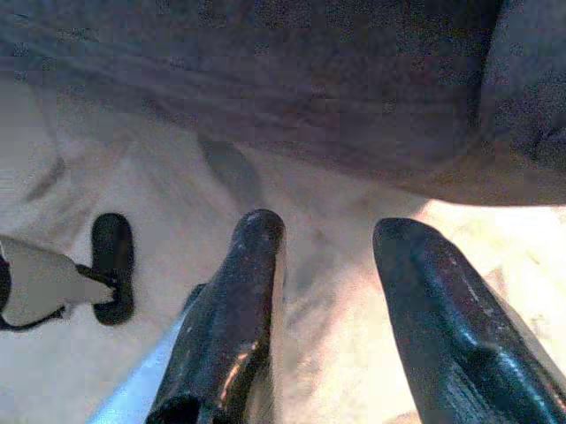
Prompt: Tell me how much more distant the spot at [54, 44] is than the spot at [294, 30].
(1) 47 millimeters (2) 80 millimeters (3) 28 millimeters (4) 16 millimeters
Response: 1

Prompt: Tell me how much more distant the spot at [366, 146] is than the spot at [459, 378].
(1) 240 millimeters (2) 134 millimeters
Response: 1

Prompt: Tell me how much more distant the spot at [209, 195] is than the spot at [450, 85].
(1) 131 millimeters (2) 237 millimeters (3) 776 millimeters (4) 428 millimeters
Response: 4

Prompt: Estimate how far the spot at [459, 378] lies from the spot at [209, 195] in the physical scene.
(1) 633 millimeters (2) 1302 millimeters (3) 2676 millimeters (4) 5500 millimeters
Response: 1

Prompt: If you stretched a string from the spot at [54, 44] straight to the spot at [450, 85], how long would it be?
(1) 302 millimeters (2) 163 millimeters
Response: 1

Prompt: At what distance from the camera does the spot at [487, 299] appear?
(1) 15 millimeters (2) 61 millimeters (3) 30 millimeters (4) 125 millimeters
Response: 2

